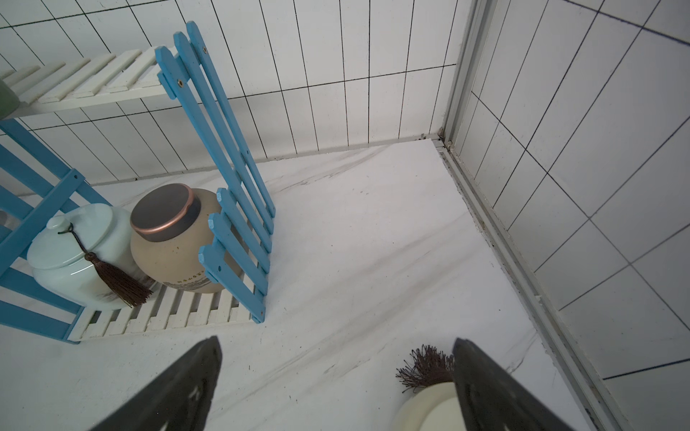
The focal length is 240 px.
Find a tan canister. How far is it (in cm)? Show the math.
Location: (171, 213)
Opposite edges: (174, 184), (177, 288)
Span in pixels = √((177 − 174)² + (288 − 184)²) = 104 px
Real span ≈ 12.1 cm
Distance = focal length × real span / span in pixels = 240 × 12.1 / 104 = 27.9 cm
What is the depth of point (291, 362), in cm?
31.8
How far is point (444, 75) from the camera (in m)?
0.516
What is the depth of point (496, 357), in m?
0.295
